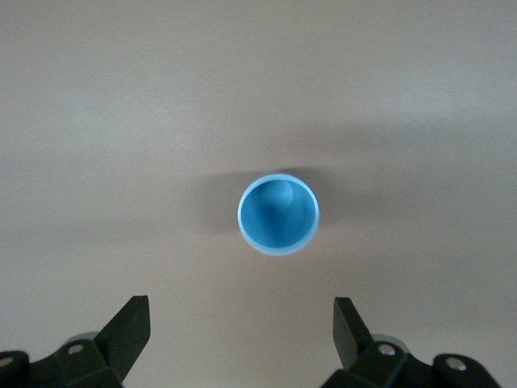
Q1. Suppose you drive the end effector forward by 54cm. Would you still come up short of the blue cup?
A1. no

Q2. how much sideways and how much vertical for the gripper to target the blue cup
Use cm. Just the number. Use signs: + is right and up.
A2. (+3.3, +2.5)

